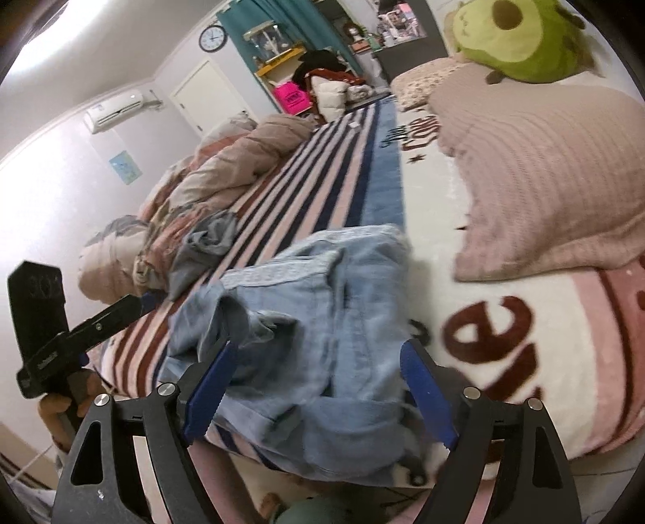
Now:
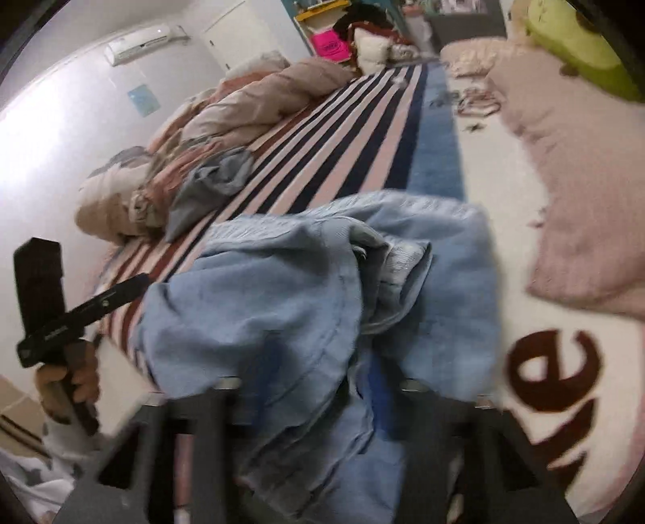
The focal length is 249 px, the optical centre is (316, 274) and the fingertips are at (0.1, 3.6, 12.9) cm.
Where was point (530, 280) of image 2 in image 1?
[456, 271]
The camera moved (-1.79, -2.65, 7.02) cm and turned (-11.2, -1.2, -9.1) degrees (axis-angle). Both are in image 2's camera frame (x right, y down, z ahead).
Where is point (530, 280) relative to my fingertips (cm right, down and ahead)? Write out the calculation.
Match in image 1: (456, 271)
Lens distortion: too large to triangulate
Depth by eye ≈ 13.3 cm
Right of the camera ≈ 15.8 cm
Down from the camera ≈ 0.5 cm
Offset = (right, down, depth) − fingertips = (15.8, 0.5, 13.3) − (0.1, 3.6, 12.9) = (15.7, -3.1, 0.4) cm
Between the fingers? no
